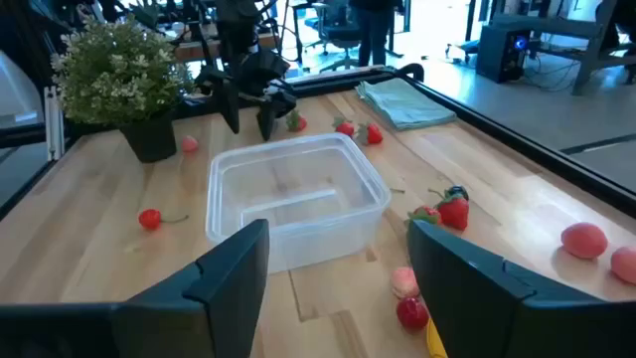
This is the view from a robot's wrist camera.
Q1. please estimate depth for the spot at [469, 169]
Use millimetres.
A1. 464 mm from the camera.

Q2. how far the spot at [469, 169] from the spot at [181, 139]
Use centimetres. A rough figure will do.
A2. About 51 cm apart.

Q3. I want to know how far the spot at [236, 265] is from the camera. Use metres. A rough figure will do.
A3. Estimated at 0.07 m.

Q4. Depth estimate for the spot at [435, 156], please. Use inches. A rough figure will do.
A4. Depth: 20 in.

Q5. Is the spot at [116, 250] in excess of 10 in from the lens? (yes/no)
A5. Yes

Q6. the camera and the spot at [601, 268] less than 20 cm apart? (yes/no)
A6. No

